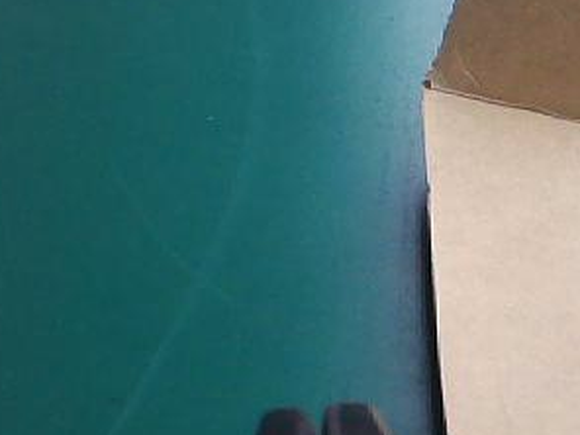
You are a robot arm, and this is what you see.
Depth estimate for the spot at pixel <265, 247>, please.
It's roughly 0.403 m from the lens.
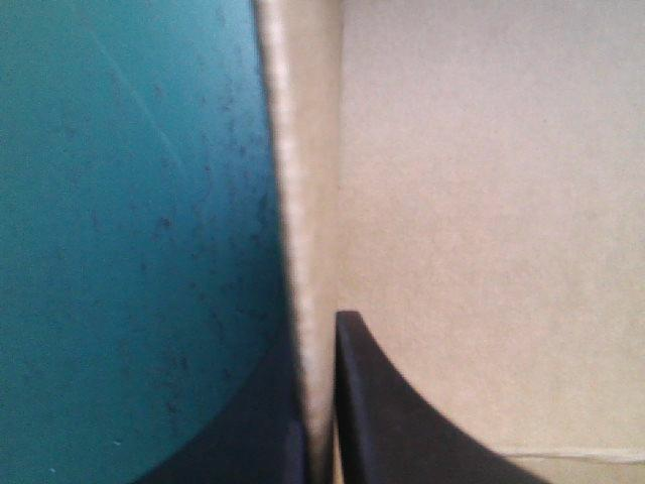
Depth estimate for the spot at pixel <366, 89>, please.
It's roughly 0.191 m from the lens.
